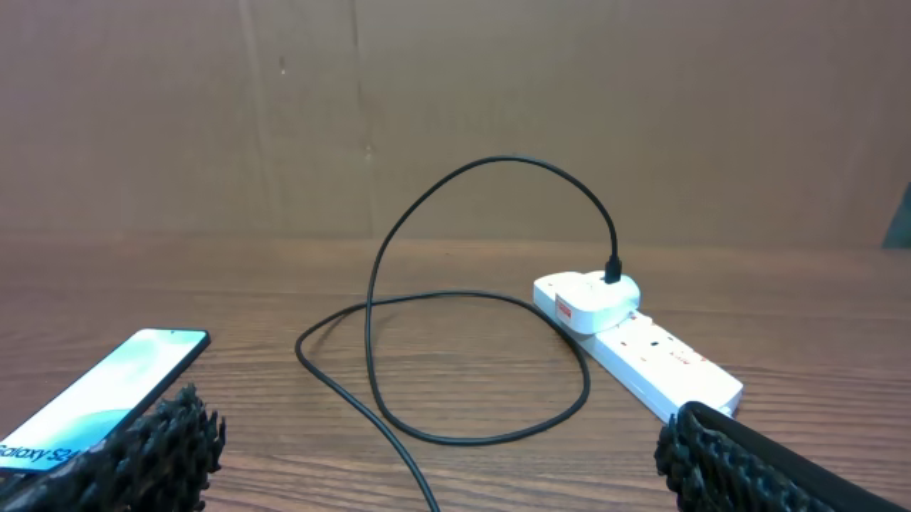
<question>What's the along-axis gap between the gripper tips and the phone seen at x=118, y=388, in inches? Just the number.</question>
<answer>8.5</answer>
<question>The phone seen at x=118, y=388: left or right of the hand?</question>
<answer>left</answer>
